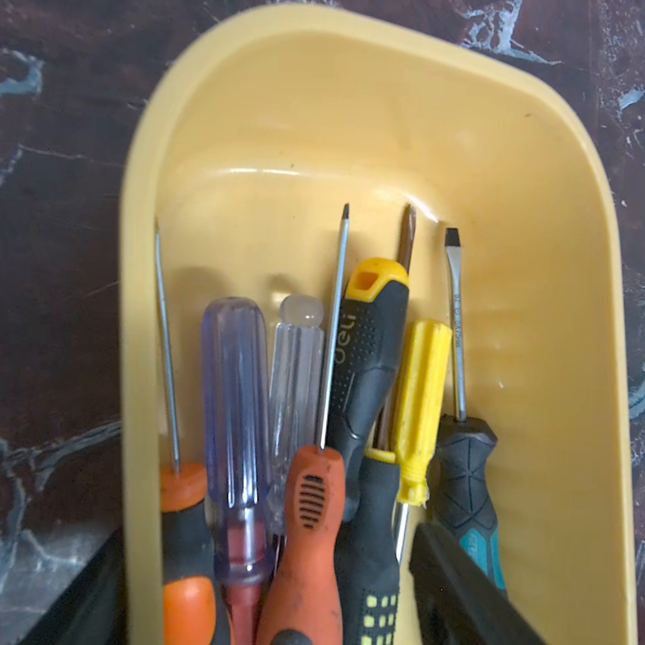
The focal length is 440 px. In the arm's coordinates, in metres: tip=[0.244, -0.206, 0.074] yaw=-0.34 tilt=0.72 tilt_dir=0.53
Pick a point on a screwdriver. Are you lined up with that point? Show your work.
Screwdriver: pixel (195, 612)
Where the gripper would land if it went straight down: (208, 479)
Error right in the image ≈ -0.006 m
Error up in the image ≈ -0.033 m
Image right, in the arm's axes = (cos(yaw), sin(yaw)) = (cos(-0.34), sin(-0.34)) = (0.943, -0.333)
Image up, in the arm's axes = (-sin(yaw), cos(yaw)) = (0.333, 0.943)
Move = error right · image right + error up · image up = -0.006 · (0.943, -0.333) + (-0.033) · (0.333, 0.943) = (-0.017, -0.029) m
Target = tip + move = (0.244, -0.206) + (-0.017, -0.029) = (0.227, -0.235) m
Distance to move = √((-0.017)² + (-0.029)²) = 0.034 m
Lined up (within 0.02 m)? 0.034 ≥ 0.02, so no
